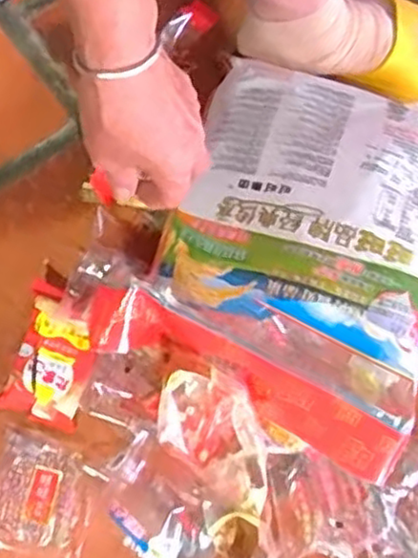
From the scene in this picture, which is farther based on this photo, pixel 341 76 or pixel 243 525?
pixel 341 76

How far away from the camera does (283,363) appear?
515mm

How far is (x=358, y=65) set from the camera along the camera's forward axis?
0.593 metres

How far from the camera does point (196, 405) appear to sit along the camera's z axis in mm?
535

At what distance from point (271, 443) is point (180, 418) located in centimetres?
7.5

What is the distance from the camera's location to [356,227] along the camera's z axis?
51.4 centimetres

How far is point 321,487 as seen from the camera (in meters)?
0.557

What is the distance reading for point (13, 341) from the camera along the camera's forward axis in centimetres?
57.9

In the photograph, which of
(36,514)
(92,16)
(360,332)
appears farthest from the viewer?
(36,514)

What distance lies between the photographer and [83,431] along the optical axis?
56.5 cm

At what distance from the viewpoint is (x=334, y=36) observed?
556 mm

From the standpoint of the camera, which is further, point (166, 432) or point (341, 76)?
point (341, 76)

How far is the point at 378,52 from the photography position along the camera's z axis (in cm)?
59.7

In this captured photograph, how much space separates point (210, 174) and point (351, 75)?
16.2 centimetres

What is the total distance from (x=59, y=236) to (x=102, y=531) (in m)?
0.245

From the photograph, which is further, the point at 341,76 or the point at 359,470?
the point at 341,76

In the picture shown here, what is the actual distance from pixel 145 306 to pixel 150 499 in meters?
0.160

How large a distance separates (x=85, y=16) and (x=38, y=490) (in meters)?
0.373

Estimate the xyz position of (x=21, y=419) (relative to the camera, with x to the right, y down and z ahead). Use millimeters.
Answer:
(-152, 114, 563)

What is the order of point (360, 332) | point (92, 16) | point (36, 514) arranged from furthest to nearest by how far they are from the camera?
point (36, 514) > point (360, 332) > point (92, 16)

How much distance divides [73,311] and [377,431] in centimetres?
25.1

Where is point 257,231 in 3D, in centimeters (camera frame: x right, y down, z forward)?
(3.7, -3.6, 52.4)

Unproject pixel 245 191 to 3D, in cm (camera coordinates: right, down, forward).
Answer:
(2.9, -6.9, 54.2)
